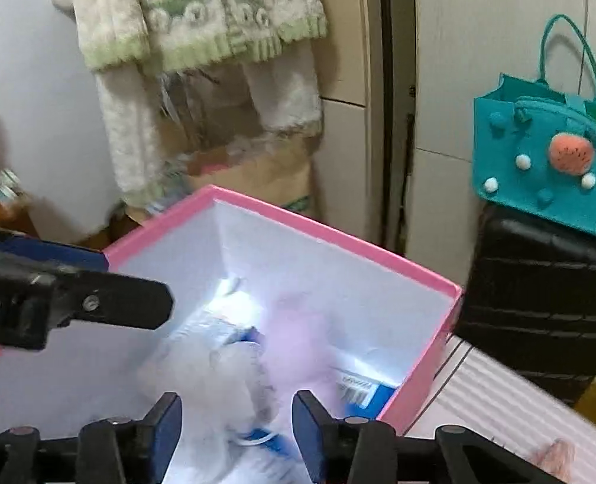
Query: So is the spot at (96, 154) further from the camera than 23 in, would you say? Answer yes or no.
Result: yes
Query: So is the spot at (20, 120) further from the camera than 20 in, would you say? Answer yes or no.
Result: yes
Query: So is the spot at (31, 117) further from the camera than 70 in, would you say? Answer yes or no.
Result: no
